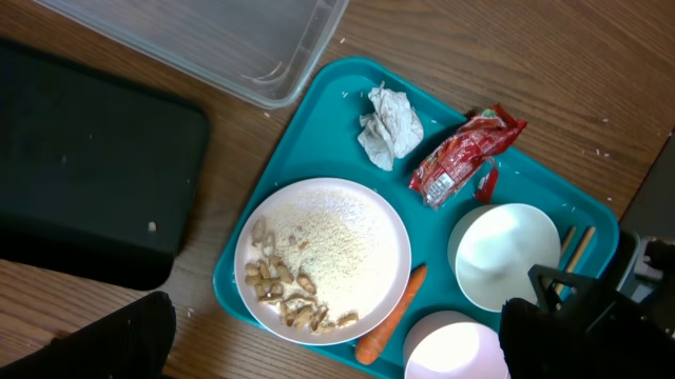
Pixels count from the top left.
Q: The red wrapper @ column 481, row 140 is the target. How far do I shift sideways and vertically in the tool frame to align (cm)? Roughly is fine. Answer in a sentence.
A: Aligning the claw with the red wrapper @ column 481, row 140 in the end effector's frame takes 15 centimetres to the right and 4 centimetres down.
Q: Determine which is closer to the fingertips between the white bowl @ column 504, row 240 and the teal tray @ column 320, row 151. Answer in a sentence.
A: Measured against the white bowl @ column 504, row 240 and the teal tray @ column 320, row 151, the gripper tips sit closer to the teal tray.
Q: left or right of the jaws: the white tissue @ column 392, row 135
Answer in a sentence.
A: The lateral correction needed for the white tissue @ column 392, row 135 is to the right.
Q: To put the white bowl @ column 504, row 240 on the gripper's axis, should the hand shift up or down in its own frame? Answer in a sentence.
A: In the gripper's own frame, the vertical direction toward the white bowl @ column 504, row 240 is down.
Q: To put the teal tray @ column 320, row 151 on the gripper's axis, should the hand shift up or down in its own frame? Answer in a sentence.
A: For pointing at the teal tray @ column 320, row 151, the required vertical shift in the gripper's own frame is down.
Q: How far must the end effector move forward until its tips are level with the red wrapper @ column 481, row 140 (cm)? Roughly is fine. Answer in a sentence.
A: Counting only the direction the gripper points, the red wrapper @ column 481, row 140 is ahead of the jaw tips by 27 centimetres.
